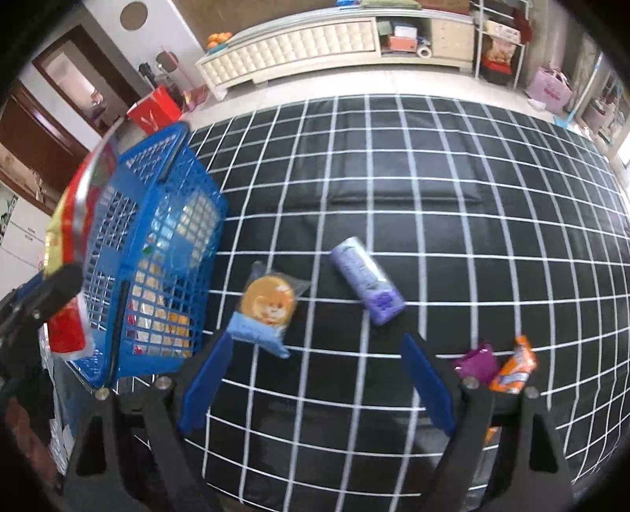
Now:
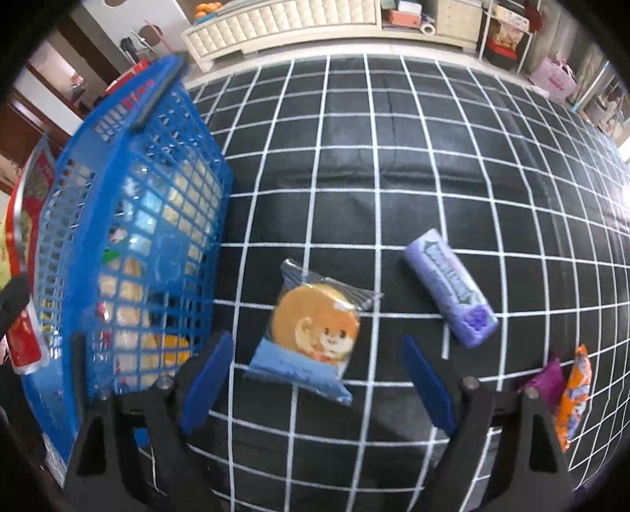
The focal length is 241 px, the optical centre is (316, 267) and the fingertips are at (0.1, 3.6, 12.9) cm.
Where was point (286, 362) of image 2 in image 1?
[246, 326]
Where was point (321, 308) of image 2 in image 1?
[268, 290]
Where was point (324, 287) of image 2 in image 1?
[274, 277]
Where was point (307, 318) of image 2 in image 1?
[260, 296]
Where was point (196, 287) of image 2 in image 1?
[196, 277]
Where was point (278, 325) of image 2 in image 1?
[244, 302]
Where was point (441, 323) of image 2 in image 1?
[361, 306]
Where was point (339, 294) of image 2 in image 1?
[282, 281]
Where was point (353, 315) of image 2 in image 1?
[288, 293]
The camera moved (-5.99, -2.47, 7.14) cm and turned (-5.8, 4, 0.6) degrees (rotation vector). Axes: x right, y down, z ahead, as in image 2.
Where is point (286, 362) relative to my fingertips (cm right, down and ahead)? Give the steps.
Match in image 1: (246, 326)
Lens distortion: small
With the camera's turn undone = (246, 326) rotated by (5.8, -4, -0.6) degrees = (229, 303)
Parallax in y = 303 − 362 = -59 px
Pixels from centre = 303 − 267 = 36 px
Depth = (focal length × move down − pixels from centre × move ahead) / parallax = (241 × (-2.47) − 36 × 7.14) / (-59) = (-595.27 − 257.04) / (-59) = -852.31 / (-59) = 14.4 cm
Right of the camera ≈ -1.9 cm
Down from the camera ≈ 6.0 cm
Offset = (right, down, depth) − fingertips = (-1.9, 6.0, 14.4) − (0.1, 3.6, 12.9) = (-2.0, 2.4, 1.5) cm
Is that point where the fingertips would close? no
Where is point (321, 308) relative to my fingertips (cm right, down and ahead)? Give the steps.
Match in image 1: (268, 290)
Lens distortion: small
With the camera's turn undone = (268, 290) rotated by (5.8, -4, -0.6) degrees = (251, 266)
Parallax in x = 251 − 321 = -70 px
Pixels from centre = 251 − 316 = -65 px
Depth = (focal length × move right − pixels from centre × move ahead) / parallax = (241 × (-5.99) − (-65) × 7.14) / (-70) = (-1443.59 − (-464.1)) / (-70) = -979.49 / (-70) = 14.0 cm
Right of the camera = (x − centre x) × depth / focal length = (321 − 316) × 14.0 / 241 = 0.3 cm
Down from the camera = (y − centre y) × depth / focal length = (308 − 267) × 14.0 / 241 = 2.4 cm
Offset = (right, down, depth) − fingertips = (0.3, 2.4, 14.0) − (0.1, 3.6, 12.9) = (0.2, -1.2, 1.1) cm
Is that point where the fingertips would close? maybe
